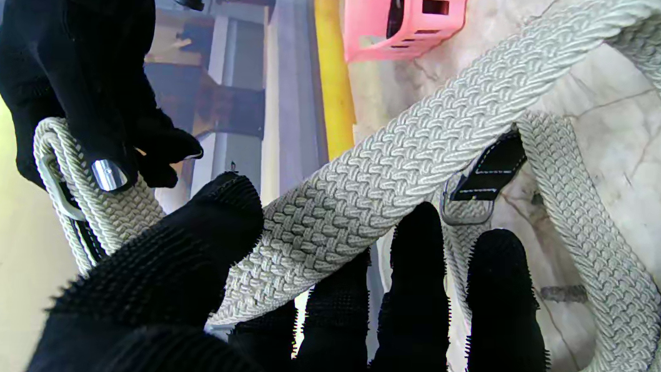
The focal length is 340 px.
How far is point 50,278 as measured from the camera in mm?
382

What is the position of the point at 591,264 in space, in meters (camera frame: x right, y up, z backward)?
(0.109, -0.033, -0.142)

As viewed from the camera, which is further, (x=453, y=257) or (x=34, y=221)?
(x=34, y=221)

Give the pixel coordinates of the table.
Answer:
(567, 329)

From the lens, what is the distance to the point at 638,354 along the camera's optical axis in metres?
0.130

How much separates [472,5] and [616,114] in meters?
0.162

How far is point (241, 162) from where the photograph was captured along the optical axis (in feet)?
1.791

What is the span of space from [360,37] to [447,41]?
0.101 meters

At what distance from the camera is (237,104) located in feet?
2.005

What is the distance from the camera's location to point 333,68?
0.729 metres

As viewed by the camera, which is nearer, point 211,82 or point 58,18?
point 58,18

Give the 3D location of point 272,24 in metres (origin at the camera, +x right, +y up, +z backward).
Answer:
(-0.125, 0.343, -0.756)

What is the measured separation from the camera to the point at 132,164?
0.173m

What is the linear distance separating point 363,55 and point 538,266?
26.6cm

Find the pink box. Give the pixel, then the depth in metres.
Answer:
(407, 12), 0.280 metres

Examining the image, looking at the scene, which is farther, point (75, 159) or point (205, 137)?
point (205, 137)

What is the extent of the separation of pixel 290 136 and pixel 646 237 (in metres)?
0.510

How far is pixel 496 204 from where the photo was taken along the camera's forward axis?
245 millimetres

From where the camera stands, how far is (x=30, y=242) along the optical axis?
1.311 feet
